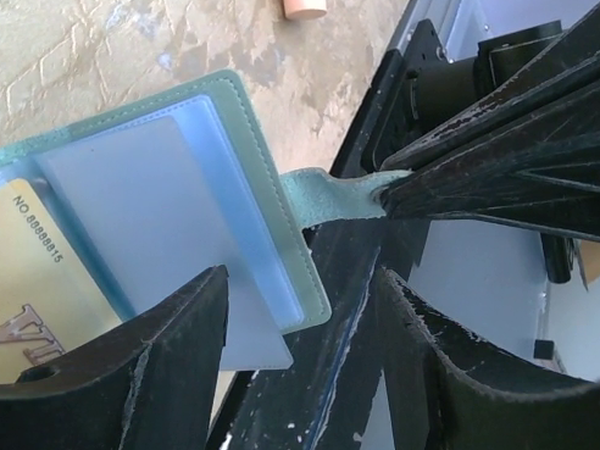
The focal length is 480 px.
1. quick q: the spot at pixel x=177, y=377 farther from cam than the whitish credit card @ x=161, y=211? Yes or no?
No
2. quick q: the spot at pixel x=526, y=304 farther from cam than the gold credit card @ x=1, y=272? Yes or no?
Yes
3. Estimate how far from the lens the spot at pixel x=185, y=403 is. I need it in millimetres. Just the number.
105
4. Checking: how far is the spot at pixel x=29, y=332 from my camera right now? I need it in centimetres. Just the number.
15.3
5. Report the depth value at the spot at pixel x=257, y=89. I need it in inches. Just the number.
10.3
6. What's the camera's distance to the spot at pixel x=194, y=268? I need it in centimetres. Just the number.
17.1
